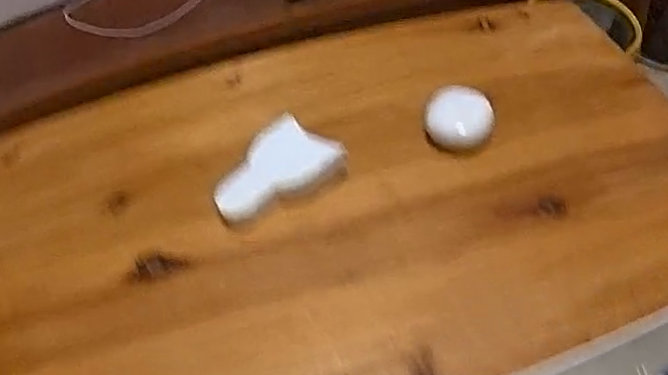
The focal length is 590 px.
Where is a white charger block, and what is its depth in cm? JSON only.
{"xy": [285, 162], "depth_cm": 37.0}
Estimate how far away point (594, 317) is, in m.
0.299
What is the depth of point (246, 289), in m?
0.344
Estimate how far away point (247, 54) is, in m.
1.048
